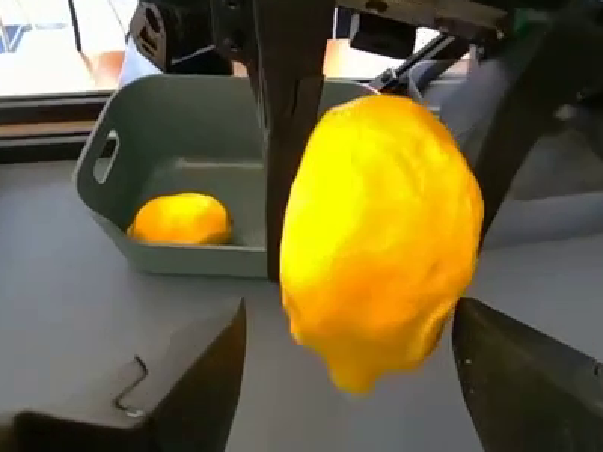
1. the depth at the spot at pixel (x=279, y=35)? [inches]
4.5 in.
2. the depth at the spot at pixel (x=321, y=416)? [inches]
11.2 in.
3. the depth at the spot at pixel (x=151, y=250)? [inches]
12.3 in.
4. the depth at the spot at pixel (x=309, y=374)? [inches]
11.9 in.
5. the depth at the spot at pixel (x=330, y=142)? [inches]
3.8 in.
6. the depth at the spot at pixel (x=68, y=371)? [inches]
11.8 in.
